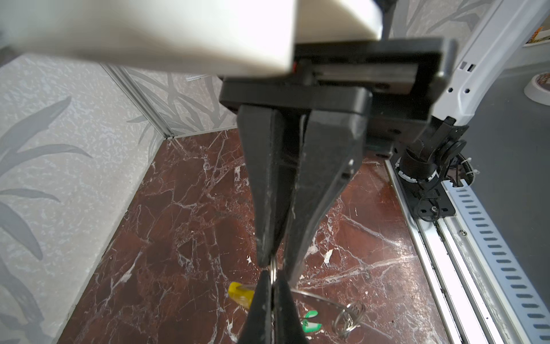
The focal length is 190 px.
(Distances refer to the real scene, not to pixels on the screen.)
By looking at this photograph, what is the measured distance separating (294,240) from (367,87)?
0.070 metres

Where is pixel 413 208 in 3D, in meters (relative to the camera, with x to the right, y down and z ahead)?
(0.270, 0.068, 0.373)

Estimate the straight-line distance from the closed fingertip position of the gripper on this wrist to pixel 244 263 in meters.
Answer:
0.331

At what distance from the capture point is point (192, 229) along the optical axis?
0.471 meters

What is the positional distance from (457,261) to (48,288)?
0.805 m

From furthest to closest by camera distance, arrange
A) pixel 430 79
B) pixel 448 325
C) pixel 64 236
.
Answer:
1. pixel 64 236
2. pixel 448 325
3. pixel 430 79

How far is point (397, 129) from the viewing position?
9.2 centimetres

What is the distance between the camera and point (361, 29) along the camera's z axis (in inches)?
2.70

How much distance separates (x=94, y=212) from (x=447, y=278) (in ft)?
2.595

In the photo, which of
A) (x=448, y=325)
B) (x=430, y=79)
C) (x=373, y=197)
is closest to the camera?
(x=430, y=79)

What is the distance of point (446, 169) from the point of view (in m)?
0.379

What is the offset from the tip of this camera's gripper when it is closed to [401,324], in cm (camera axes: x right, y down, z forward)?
(19.3, 16.5, 19.6)

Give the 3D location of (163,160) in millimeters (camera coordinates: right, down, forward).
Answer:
(-376, -34, 655)

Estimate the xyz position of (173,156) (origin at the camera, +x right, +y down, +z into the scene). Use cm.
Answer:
(-34.0, -4.6, 65.3)

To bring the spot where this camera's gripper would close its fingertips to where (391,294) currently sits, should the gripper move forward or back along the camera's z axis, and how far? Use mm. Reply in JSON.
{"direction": "forward", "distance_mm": 219}

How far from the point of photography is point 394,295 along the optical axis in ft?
1.021

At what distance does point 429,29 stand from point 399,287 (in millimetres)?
589

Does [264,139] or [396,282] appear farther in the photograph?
[396,282]

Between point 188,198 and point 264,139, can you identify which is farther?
point 188,198

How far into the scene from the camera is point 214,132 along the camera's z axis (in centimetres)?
67.7

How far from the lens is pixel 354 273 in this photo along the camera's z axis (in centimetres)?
34.1

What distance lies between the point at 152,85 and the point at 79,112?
211mm

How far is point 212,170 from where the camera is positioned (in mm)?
571

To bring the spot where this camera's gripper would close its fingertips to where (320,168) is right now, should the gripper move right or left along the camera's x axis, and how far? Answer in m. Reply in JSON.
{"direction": "right", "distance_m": 0.020}

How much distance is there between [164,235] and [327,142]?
1.718 ft

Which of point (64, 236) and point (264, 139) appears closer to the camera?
point (264, 139)

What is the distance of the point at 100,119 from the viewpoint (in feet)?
1.823
